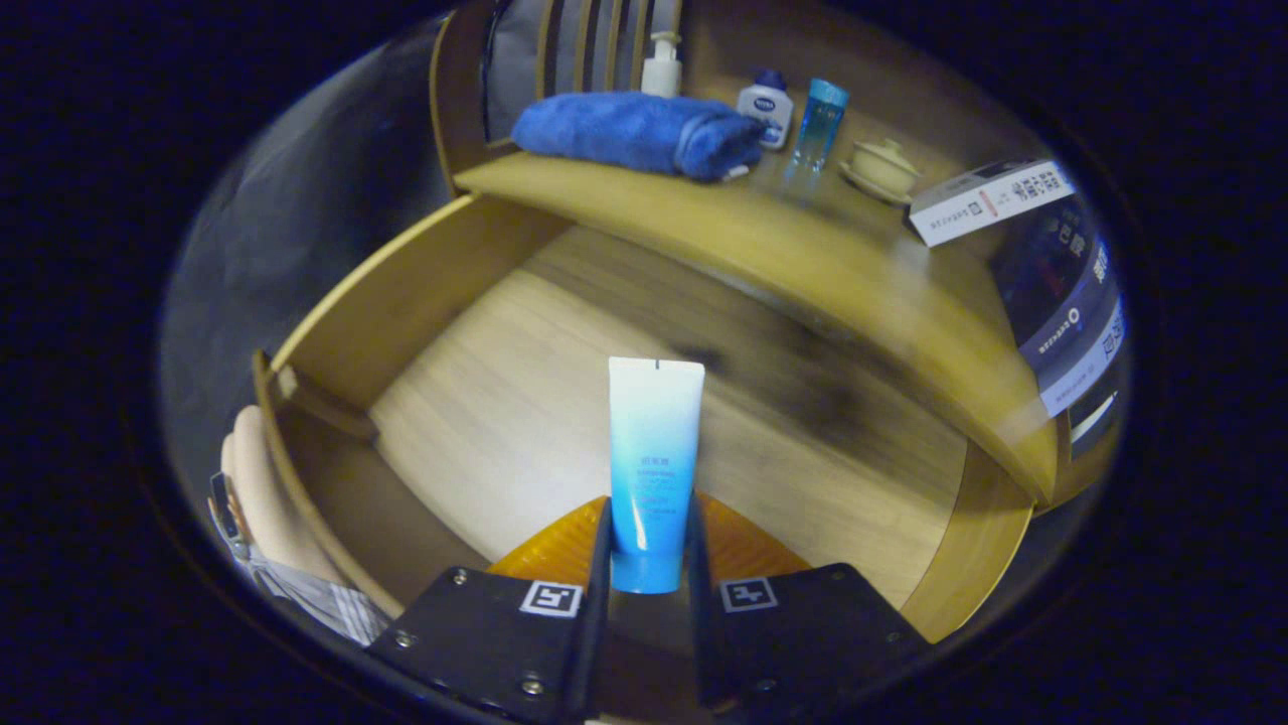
**Question:** Depth-wise, the pulled-out wooden drawer or the wooden countertop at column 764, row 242: which comes first?
**Answer:** the wooden countertop

**Question:** What's the white-to-blue squeeze tube's width?
**Answer:** around 3.3cm

**Question:** farther from camera: the saucer or the rolled blue towel?
**Answer:** the saucer

**Question:** How much is the distance from the white-to-blue squeeze tube at column 652, row 453 to the saucer at column 860, row 180?
**Answer:** around 31.8cm

